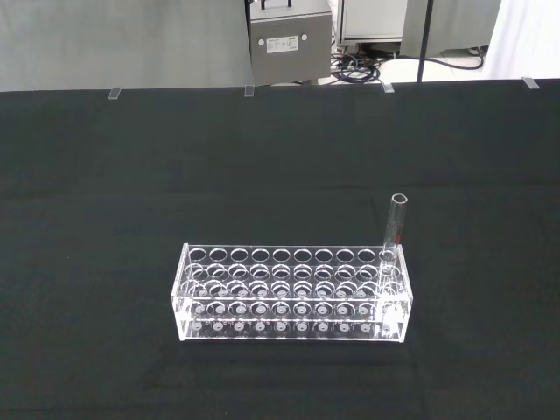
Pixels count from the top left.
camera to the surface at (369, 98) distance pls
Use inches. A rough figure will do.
40
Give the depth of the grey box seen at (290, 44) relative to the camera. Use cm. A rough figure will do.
183
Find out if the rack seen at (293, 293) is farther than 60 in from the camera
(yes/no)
No
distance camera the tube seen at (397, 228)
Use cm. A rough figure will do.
56
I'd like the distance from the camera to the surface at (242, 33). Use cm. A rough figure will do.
172
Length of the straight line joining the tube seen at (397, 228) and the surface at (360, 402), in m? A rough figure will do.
0.18
